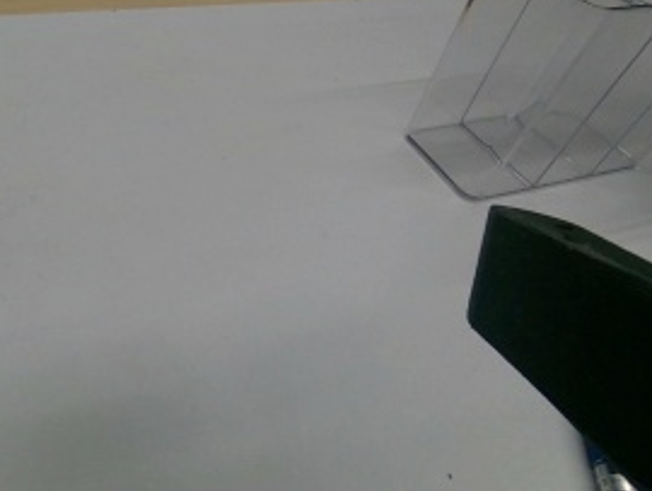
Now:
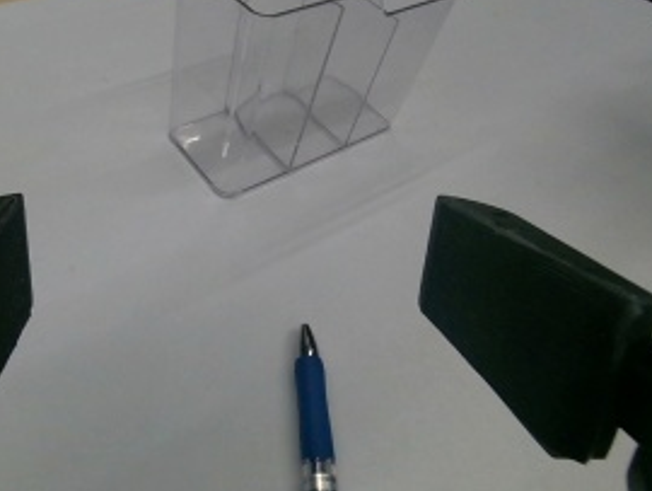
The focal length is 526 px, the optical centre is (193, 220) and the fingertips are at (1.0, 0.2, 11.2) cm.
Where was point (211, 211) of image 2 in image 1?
[454, 210]
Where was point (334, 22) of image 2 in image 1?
out of view
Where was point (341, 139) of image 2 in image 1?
[586, 168]
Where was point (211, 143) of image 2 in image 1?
[452, 150]
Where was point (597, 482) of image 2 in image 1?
out of view
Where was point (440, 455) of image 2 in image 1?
out of view
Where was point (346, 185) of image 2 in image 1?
[590, 213]
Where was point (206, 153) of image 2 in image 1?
[448, 157]
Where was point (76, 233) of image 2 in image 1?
[322, 206]
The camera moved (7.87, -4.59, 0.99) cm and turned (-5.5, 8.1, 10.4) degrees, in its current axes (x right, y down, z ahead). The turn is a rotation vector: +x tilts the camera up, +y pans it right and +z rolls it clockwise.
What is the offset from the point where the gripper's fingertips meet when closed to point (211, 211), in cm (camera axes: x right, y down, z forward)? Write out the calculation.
In image 1: (454, 210)
Lens distortion: small
Corrected for the turn = (454, 210) rotated by (5.5, -8.1, -10.4) degrees = (359, 123)
Shift in x = 359 - 211 = 148 px
Pixels from centre = 359 - 193 = 166 px
Depth = (focal length * move right - pixels from centre * move ahead) / shift = (526 * 7.87 - 166 * 0.99) / 148 = (4139.62 - 164.34) / 148 = 3975.28 / 148 = 26.9 cm
Right of the camera = (x - centre x) * depth / focal length = (211 - 193) * 26.9 / 526 = 0.9 cm
Down from the camera = (y - centre y) * depth / focal length = (211 - 220) * 26.9 / 526 = -0.5 cm
Offset = (right, down, depth) - fingertips = (0.9, -0.5, 26.9) - (1.0, 0.2, 11.2) = (-0.1, -0.7, 15.7) cm
Between the fingers? no
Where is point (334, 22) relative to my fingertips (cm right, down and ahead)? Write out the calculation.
In image 1: out of view, so can't triangulate
Depth by eye ≈ 21.3 cm
Right of the camera = (x - centre x) * depth / focal length = (334 - 193) * 21.3 / 526 = 5.7 cm
Down from the camera = (y - centre y) * depth / focal length = (22 - 220) * 21.3 / 526 = -8.0 cm
Offset = (right, down, depth) - fingertips = (5.7, -8.0, 21.3) - (1.0, 0.2, 11.2) = (4.7, -8.2, 10.1) cm
Between the fingers? no
